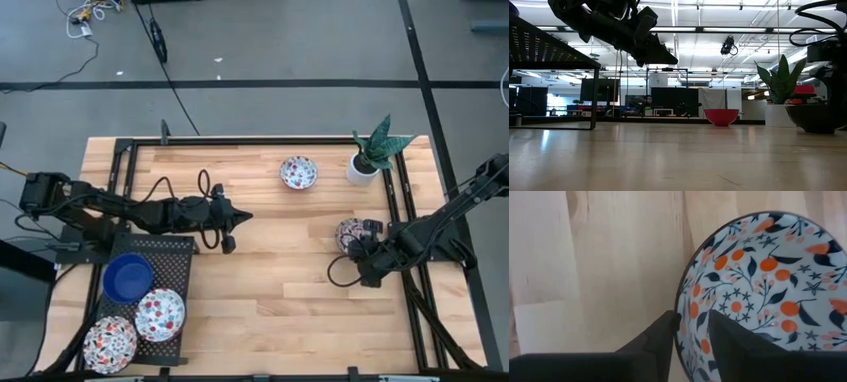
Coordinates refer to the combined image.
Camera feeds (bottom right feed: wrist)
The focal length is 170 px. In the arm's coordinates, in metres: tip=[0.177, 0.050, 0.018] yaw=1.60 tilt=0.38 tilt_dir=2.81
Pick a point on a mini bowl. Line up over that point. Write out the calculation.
Mini bowl: pixel (757, 281)
Spot straight below the gripper: (692, 316)
Offset right in the image ~ 0.055 m
Offset up in the image ~ 0.023 m
Image right, in the arm's axes = (cos(yaw), sin(yaw)) = (cos(1.60), sin(1.60)) = (-0.029, 1.000)
Image up, in the arm's axes = (-sin(yaw), cos(yaw)) = (-1.000, -0.029)
Move = offset right * image right + offset up * image up = 0.055 * (-0.029, 1.000) + 0.023 * (-1.000, -0.029) = (-0.025, 0.054) m
Goal = tip + move = (0.177, 0.050) + (-0.025, 0.054) = (0.152, 0.104) m
Distance to move = sqrt((-0.025)**2 + 0.054**2) = 0.060 m
Lined up already (within 0.02 m)? 0.060 >= 0.02, so no
